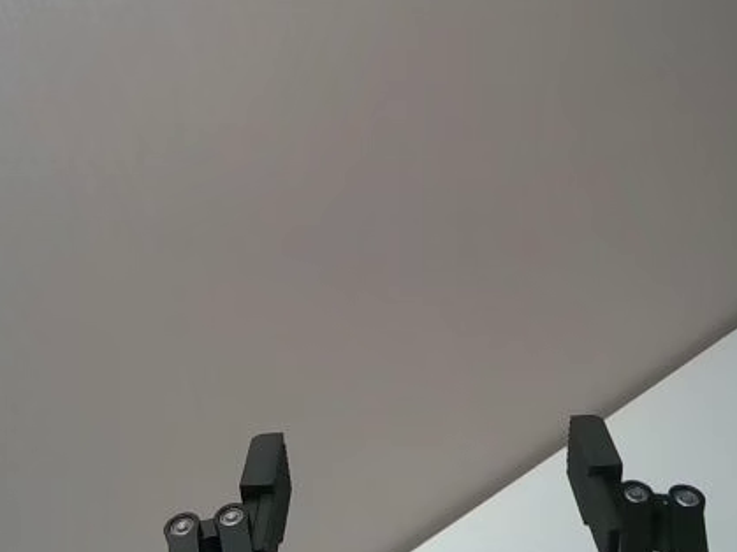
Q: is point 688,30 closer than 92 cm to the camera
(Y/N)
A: Y
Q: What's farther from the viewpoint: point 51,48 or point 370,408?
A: The more distant is point 370,408.
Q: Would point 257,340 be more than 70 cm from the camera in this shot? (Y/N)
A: N
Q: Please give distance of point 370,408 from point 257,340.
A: Close to 8.6 cm.
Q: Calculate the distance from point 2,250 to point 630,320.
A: It's about 40.3 cm.
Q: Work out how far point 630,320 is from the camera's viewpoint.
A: I'd estimate 50.0 cm.
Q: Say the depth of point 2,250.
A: Around 31.3 cm.
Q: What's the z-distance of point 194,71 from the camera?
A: Roughly 33.2 cm from the viewpoint.
